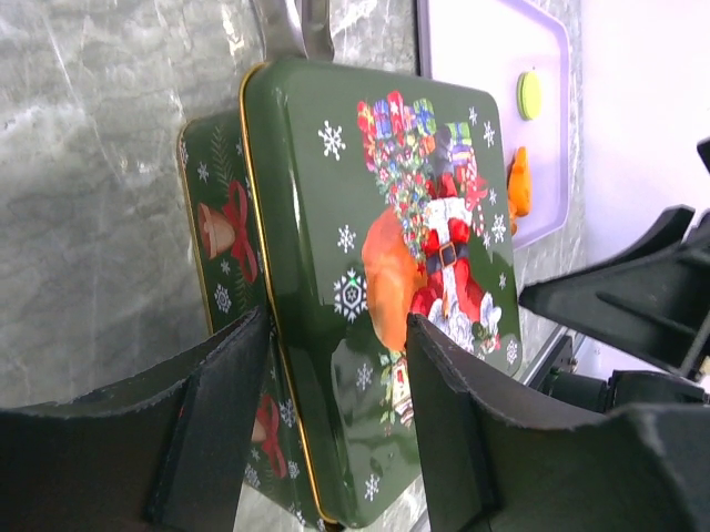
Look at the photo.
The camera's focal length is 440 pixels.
Pixel 526,100 is at a depth of 40.8 cm.
Along the camera's viewing axis, pixel 79,61 is 14.0 cm out.
Pixel 62,48 lies at roughly 13.7 cm from the camera.
The distance between the lens and pixel 173,137 is 16.6 cm.
The depth of pixel 48,109 is 13.5 cm.
The picture puts pixel 169,202 at a depth of 16.7 cm.
